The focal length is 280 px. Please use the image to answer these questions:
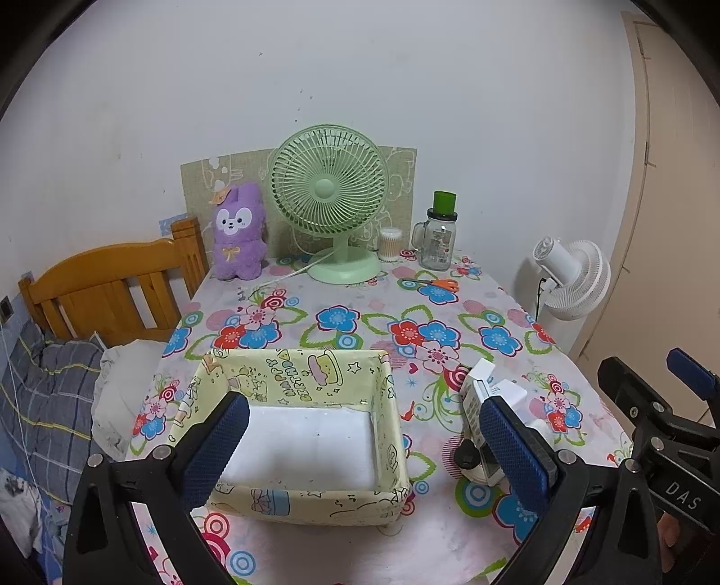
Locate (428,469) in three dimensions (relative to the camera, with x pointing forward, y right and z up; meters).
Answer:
(0.264, 0.072, -0.171)

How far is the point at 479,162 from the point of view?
0.643 meters

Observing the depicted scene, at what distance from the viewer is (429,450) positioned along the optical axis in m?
0.285

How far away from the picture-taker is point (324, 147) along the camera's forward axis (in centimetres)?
39.8

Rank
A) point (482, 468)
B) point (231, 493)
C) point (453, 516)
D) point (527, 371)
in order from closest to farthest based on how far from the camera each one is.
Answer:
point (231, 493), point (453, 516), point (482, 468), point (527, 371)

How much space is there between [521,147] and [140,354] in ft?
3.769

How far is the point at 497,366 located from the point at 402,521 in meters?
0.276

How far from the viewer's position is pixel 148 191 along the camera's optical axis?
0.509 metres

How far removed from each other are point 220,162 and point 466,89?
0.658m

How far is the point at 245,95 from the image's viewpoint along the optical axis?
0.448m

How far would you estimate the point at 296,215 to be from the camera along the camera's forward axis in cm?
47.2

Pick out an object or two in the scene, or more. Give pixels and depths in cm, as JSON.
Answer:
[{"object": "purple plush", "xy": [237, 232], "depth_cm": 55.0}, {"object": "empty yellow patterned box", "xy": [387, 392], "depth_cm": 23.8}, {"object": "white floor fan", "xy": [572, 279], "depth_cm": 68.9}, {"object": "green desk fan", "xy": [331, 203], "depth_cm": 44.9}, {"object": "cotton swab jar", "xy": [389, 244], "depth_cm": 66.8}]

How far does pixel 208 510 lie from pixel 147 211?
0.722m

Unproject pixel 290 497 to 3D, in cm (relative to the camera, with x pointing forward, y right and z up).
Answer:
(15.4, -4.9, -12.4)

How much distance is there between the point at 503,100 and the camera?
1.733ft

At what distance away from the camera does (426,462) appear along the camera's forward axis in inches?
10.71

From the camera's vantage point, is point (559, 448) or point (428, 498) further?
point (559, 448)

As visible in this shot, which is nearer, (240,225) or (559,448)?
(559,448)
